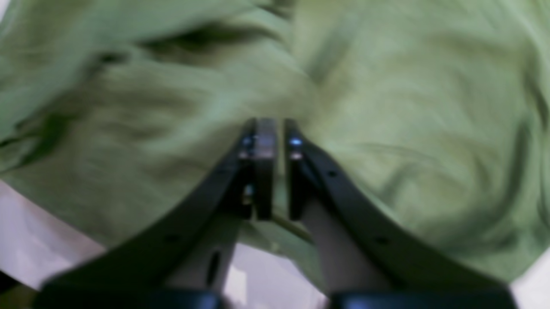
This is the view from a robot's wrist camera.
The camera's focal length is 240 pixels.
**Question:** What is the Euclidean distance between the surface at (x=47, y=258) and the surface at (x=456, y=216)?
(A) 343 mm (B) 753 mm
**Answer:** A

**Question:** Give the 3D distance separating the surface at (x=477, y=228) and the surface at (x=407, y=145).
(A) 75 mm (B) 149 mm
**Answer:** A

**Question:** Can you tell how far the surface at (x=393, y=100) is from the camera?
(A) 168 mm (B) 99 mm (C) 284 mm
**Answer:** A

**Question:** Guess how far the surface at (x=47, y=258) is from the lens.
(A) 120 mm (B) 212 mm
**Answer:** B

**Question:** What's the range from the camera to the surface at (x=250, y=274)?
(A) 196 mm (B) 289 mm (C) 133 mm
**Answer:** A

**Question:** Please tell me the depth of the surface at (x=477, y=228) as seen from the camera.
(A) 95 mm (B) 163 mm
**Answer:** B

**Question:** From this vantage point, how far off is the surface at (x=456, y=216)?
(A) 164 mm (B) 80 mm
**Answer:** A

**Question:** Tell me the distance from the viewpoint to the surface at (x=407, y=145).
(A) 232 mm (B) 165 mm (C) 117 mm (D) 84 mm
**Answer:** B

